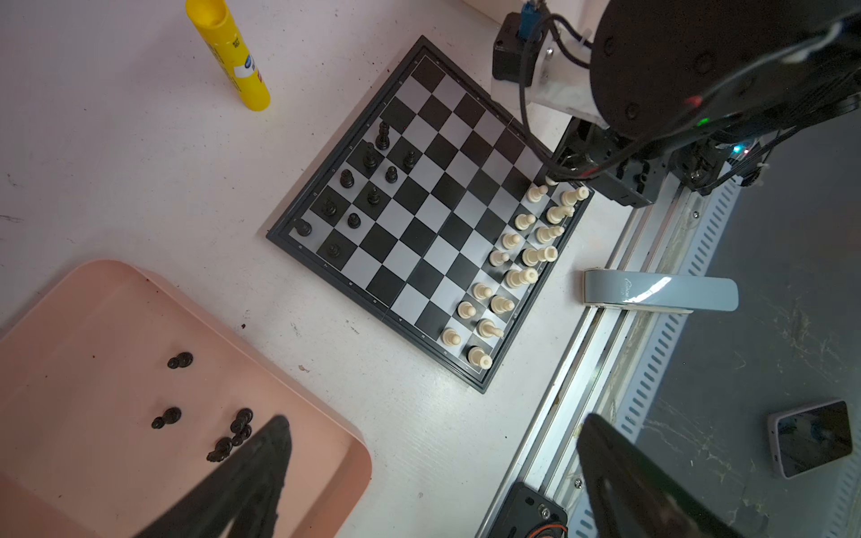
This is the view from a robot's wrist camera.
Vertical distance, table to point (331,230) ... 0.020 m
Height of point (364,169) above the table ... 0.020 m
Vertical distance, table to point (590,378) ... 0.000 m
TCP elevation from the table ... 0.215 m
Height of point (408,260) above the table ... 0.021 m
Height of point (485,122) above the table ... 0.020 m
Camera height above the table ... 0.311 m
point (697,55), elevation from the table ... 0.235 m
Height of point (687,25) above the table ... 0.236 m
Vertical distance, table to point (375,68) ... 0.000 m
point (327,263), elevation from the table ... 0.021 m
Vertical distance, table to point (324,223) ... 0.020 m
